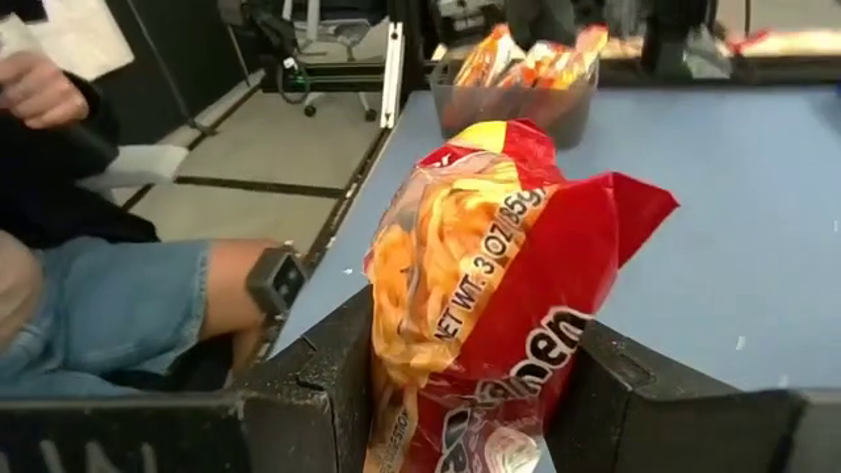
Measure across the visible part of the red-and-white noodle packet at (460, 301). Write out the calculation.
Real size: about 4.6 cm
Edge pixels: (369, 251), (572, 362)
Size in pixels = sqrt((572 - 369)^2 + (362 - 251)^2) = 231 px
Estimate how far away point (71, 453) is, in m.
0.04
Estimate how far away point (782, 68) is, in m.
0.56
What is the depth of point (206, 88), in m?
2.53
